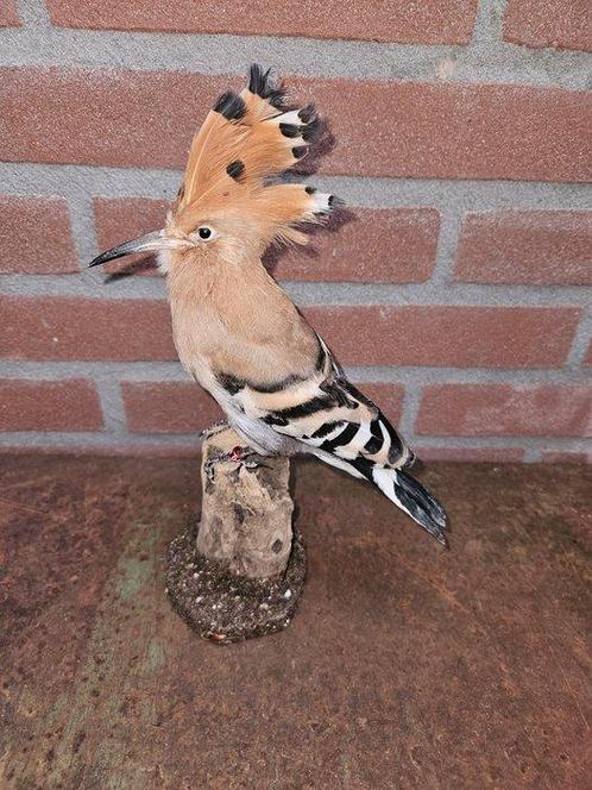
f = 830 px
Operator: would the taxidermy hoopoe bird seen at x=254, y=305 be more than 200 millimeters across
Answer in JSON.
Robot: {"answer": false}
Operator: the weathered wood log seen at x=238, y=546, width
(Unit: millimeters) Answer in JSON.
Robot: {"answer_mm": 75}
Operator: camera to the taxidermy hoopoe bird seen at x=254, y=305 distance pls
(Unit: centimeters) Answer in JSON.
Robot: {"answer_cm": 45.9}
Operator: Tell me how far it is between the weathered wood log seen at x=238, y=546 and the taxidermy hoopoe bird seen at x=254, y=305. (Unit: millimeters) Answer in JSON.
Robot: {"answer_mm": 135}
